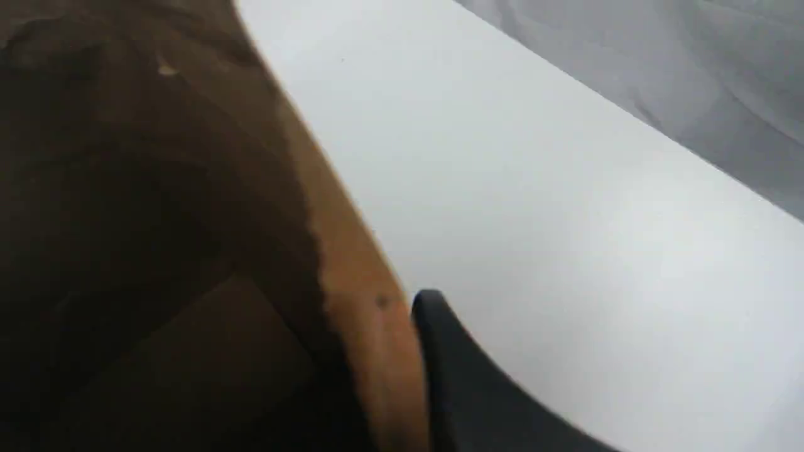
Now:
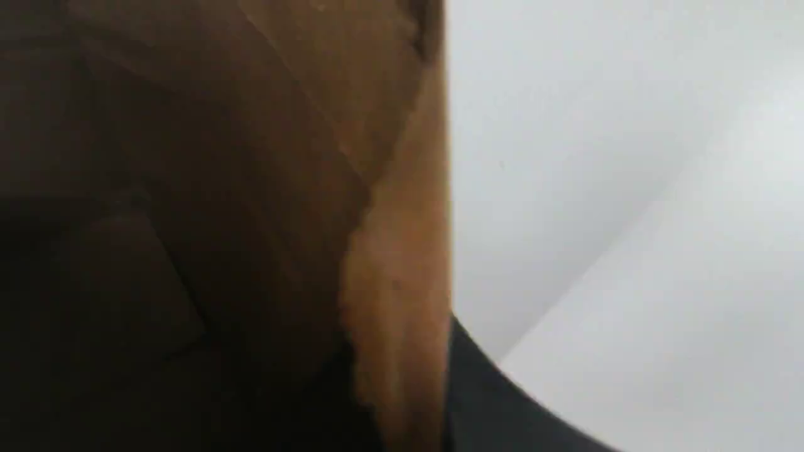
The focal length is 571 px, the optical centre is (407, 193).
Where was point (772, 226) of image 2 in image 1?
[612, 350]
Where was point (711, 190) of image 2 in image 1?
[566, 309]
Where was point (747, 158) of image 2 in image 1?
[598, 285]
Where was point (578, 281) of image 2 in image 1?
hidden
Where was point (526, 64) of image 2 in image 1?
[426, 163]
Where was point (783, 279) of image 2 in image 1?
[615, 400]
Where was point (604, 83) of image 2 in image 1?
[490, 195]
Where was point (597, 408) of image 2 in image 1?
out of view
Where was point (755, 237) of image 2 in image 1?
[597, 358]
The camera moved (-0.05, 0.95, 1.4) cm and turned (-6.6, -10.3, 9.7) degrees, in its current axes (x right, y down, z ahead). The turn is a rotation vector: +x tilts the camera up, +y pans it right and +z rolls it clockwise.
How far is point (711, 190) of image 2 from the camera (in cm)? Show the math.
Match in image 1: (566, 309)
Lens distortion: small
With the camera's turn undone = (566, 309) rotated by (6.6, 10.3, -9.7) degrees = (693, 209)
Shift in y = 209 − 190 = 19 px
Pixels from centre = 209 − 193 = 16 px
Depth = (focal length × move down − pixels from centre × move ahead) / shift = (571 × 0.95 − 16 × 1.4) / 19 = (542.45 − 22.4) / 19 = 520.05 / 19 = 27.4 cm
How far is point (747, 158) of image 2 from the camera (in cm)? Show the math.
Match in image 1: (598, 285)
Lens distortion: small
With the camera's turn undone = (598, 285) rotated by (6.6, 10.3, -9.7) degrees = (727, 179)
Shift in y = 179 − 158 = 21 px
Pixels from centre = 179 − 193 = -14 px
Depth = (focal length × move down − pixels from centre × move ahead) / shift = (571 × 0.95 − (-14) × 1.4) / 21 = (542.45 − (-19.6)) / 21 = 562.05 / 21 = 26.8 cm
